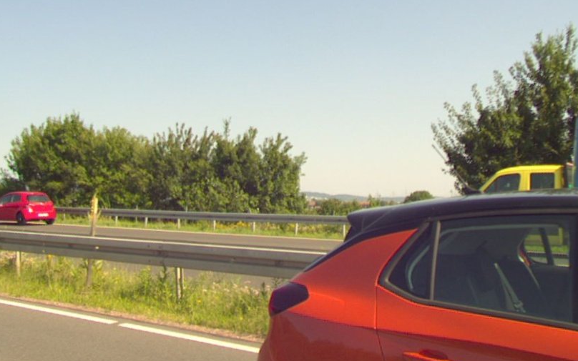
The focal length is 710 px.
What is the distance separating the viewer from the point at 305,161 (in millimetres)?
35215

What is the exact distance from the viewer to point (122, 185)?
38.1m

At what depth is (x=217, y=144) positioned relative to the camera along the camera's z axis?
35844 mm

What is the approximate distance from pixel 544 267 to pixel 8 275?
10640 millimetres

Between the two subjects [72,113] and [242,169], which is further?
[72,113]

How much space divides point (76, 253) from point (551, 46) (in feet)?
64.4

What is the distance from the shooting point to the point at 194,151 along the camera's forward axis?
127 ft

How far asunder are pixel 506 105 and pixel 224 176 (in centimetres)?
1450

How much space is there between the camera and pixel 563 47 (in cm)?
2506

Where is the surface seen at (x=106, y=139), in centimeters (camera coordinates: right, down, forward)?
(-1021, -220, 3918)

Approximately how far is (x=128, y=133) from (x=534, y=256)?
37.9 meters

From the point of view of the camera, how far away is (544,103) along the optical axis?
24174 mm

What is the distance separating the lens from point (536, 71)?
25.1 meters

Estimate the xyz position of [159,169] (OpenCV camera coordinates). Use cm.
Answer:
(-665, -52, 3608)

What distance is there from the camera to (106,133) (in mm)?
38992

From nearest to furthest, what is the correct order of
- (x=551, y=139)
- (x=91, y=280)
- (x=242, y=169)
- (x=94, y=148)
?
(x=91, y=280)
(x=551, y=139)
(x=242, y=169)
(x=94, y=148)

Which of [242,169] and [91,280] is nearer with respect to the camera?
[91,280]

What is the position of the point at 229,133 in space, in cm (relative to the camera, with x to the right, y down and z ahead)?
(-299, -228, 3532)

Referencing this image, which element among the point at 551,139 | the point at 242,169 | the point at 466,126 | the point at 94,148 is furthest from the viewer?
the point at 94,148

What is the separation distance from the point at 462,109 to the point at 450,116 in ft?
3.07

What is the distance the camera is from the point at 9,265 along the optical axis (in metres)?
12.2

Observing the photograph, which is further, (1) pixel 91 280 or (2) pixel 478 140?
(2) pixel 478 140

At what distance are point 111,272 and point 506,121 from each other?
17203mm
